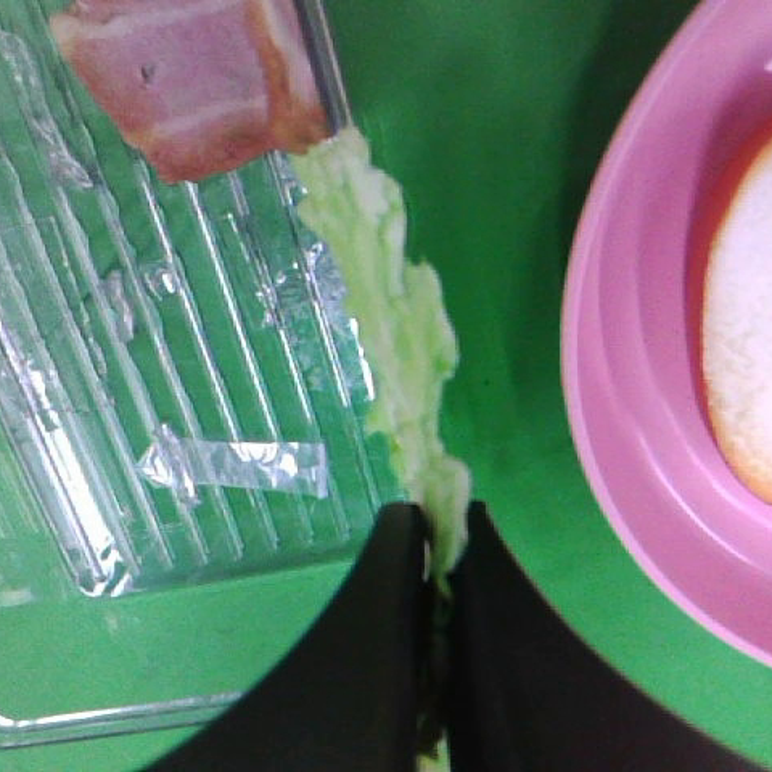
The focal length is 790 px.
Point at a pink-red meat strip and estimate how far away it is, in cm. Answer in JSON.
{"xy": [197, 82], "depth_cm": 18.3}
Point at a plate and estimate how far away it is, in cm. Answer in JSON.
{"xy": [623, 370], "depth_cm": 19.3}
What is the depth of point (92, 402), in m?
0.223
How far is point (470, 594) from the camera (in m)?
0.090
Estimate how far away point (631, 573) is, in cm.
23.3
